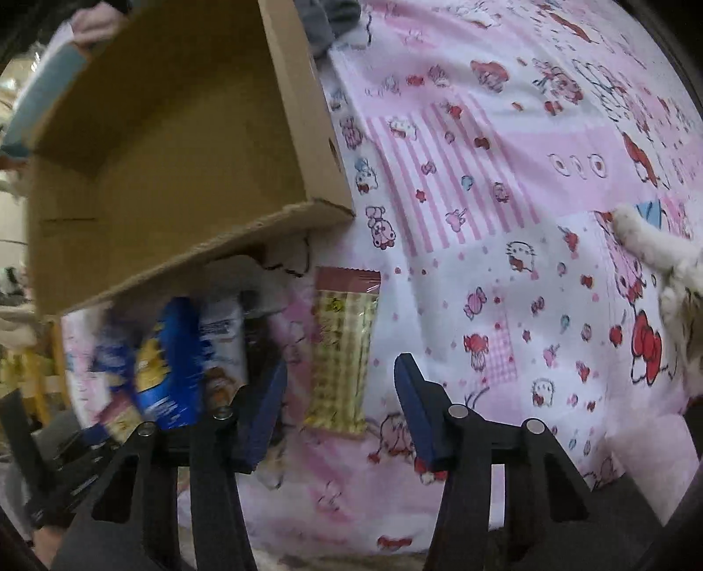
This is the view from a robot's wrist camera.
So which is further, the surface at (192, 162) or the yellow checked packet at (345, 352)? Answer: The surface at (192, 162).
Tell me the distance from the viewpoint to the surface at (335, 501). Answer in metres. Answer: 0.145 m.
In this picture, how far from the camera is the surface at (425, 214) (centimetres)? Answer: 14.7 cm.
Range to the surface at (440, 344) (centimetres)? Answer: 14.3 cm.
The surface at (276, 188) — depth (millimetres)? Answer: 162 mm.
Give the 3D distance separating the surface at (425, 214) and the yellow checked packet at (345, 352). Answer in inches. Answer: 3.5 in.
